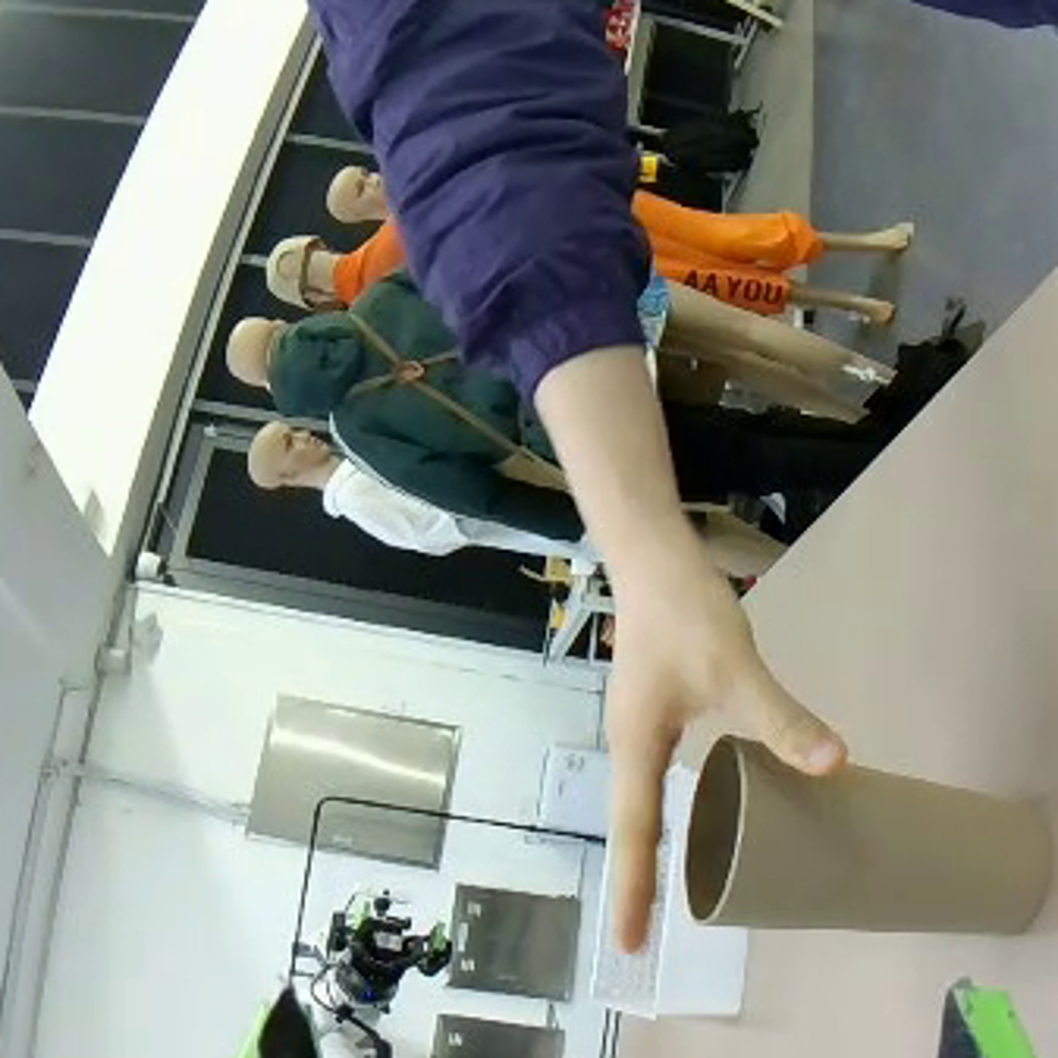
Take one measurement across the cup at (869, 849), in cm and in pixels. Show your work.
Physical size: about 6.7 cm
Endpoints: (856, 928), (882, 773)
Size in pixels = sqrt((882 - 856)^2 + (928 - 773)^2) = 157 px
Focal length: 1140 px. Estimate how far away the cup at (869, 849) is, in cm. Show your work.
Distance from the camera = focal length * physical size / size in pixels = 1140 * 6.7 / 157 = 48.6 cm
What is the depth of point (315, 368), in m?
2.114
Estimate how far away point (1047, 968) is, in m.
0.487
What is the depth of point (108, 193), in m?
4.495
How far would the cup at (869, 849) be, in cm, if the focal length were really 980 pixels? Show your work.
Distance from the camera = focal length * physical size / size in pixels = 980 * 6.7 / 157 = 41.8 cm
